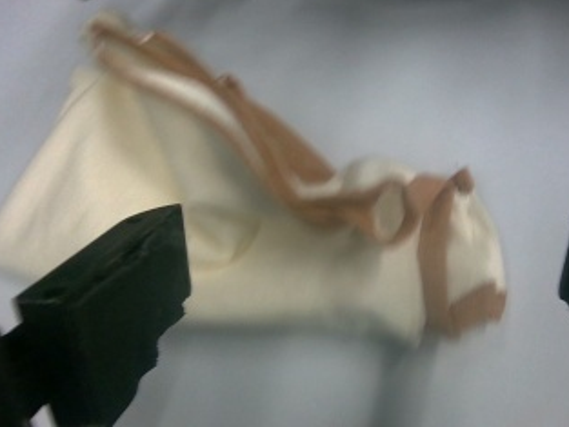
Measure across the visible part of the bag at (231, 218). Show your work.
Physical size: about 21.2 cm
Edge pixels: (49, 137), (476, 328)
Size in pixels = sqrt((476 - 49)^2 + (328 - 137)^2) = 468 px
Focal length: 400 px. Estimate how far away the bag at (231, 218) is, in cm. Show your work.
Depth = focal length * physical size / size in pixels = 400 * 21.2 / 468 = 18.1 cm
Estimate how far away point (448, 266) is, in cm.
16.3
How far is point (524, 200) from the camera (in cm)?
18.0
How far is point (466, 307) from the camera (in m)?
0.16
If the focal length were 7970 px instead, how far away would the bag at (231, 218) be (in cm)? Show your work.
Depth = focal length * physical size / size in pixels = 7970 * 21.2 / 468 = 361.0 cm
